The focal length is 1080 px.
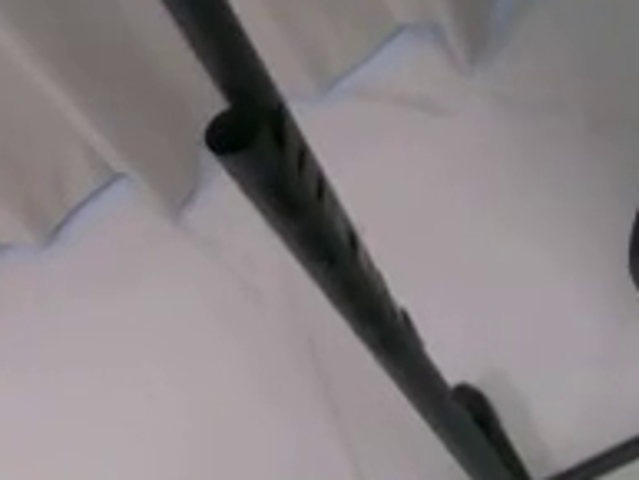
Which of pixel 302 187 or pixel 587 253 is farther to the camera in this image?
pixel 587 253

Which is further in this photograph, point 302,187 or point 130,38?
point 130,38

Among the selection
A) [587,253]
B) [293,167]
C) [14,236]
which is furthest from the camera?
[14,236]

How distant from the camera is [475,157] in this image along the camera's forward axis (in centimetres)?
130.2

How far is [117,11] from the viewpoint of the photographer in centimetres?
124.0

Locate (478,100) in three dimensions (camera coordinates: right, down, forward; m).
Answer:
(0.186, -0.168, 1.336)

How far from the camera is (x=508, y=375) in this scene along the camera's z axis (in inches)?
45.56

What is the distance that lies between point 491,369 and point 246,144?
79.7cm

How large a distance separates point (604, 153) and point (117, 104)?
0.553 m

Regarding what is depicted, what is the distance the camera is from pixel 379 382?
1194 millimetres

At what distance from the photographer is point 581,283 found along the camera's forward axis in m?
1.181

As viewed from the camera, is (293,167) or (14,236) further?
(14,236)

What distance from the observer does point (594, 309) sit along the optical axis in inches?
45.78

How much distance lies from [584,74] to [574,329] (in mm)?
320

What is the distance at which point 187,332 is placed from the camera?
4.321 ft

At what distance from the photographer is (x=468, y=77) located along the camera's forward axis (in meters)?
1.358

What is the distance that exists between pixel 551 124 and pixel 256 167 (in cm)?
91.7

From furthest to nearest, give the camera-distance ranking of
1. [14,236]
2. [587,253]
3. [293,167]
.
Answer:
[14,236], [587,253], [293,167]

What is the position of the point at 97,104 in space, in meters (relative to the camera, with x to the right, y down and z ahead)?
(-0.259, -0.160, 1.241)

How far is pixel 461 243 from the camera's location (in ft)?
4.099

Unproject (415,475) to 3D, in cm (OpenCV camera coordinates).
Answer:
(9.5, 24.0, 113.6)

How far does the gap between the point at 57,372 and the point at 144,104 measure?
361mm

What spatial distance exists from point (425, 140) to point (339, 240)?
0.856 m
